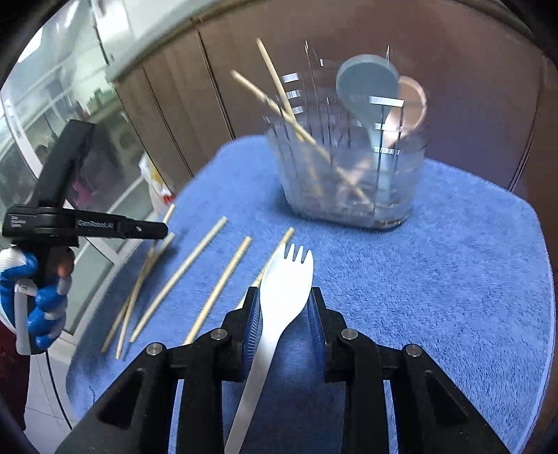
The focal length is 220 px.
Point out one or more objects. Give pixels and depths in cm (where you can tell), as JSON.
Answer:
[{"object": "wire caddy", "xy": [349, 165]}, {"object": "white spork", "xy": [284, 283], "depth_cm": 12.4}]

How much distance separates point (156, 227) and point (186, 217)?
0.09 meters

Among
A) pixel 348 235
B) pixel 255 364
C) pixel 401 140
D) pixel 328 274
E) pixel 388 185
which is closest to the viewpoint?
pixel 255 364

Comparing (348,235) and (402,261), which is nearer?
(402,261)

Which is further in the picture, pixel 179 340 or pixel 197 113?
pixel 197 113

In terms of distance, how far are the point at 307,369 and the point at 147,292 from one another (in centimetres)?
18.4

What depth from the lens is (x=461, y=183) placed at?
0.21 meters

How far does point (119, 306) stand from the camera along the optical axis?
0.634 feet

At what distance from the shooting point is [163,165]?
710 millimetres

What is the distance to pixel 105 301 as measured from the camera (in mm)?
200

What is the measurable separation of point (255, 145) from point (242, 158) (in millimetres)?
39

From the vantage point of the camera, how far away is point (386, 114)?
0.11m

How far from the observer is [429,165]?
237 millimetres

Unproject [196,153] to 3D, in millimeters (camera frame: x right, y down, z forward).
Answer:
(-252, -243, 552)

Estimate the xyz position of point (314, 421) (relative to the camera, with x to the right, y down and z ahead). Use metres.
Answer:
(0.021, 0.129, 0.109)

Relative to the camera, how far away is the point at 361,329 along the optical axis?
0.475 ft

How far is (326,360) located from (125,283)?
261 millimetres

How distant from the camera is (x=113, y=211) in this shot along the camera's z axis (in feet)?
2.61
